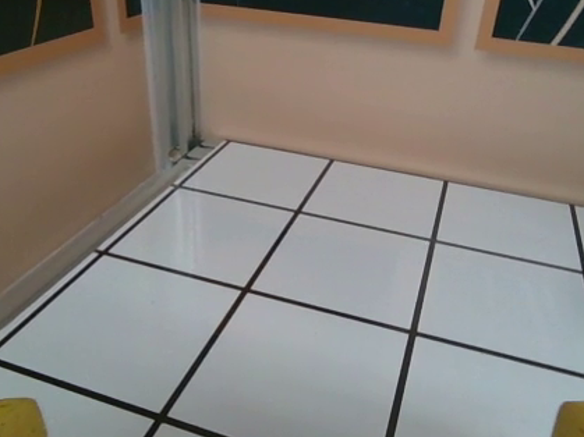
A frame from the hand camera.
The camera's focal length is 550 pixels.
I need the actual distance from the spot at (457, 60) to the spot at (246, 212), not the on-screen one.
(A) 10 centimeters (B) 22 centimeters (C) 5 centimeters
B
Is the spot at (246, 212) nearer the camera than the spot at (67, 340) is?
(A) Yes (B) No
B
I need to know: is the spot at (435, 351) nearer the camera than the spot at (74, 17) is?
(A) Yes (B) No
A
depth check: the spot at (105, 287) beyond the spot at (457, 60)?
(A) No (B) Yes
A
How far do you reckon the spot at (105, 287) is from the spot at (431, 355)?
(A) 19 centimeters (B) 41 centimeters
A
Give the depth of the spot at (431, 355) relative to the camera.
(A) 14 centimeters (B) 29 centimeters (C) 7 centimeters
B
